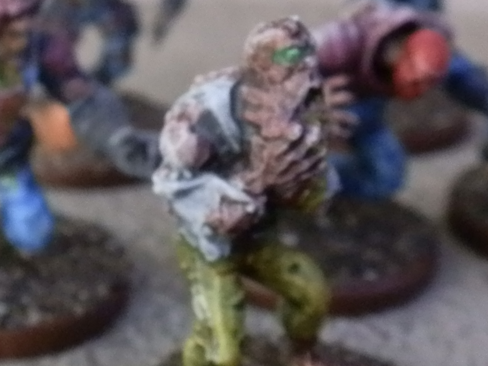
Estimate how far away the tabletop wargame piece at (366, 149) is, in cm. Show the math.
Opposite edges: (381, 0), (354, 313)
Actual span ≈ 3.1 cm
Apparent span = √((381 - 354)² + (313 - 0)²) = 314 px
Focal length ≈ 1170 px
Distance = focal length × actual span / apparent span = 1170 × 3.1 / 314 = 11.6 cm
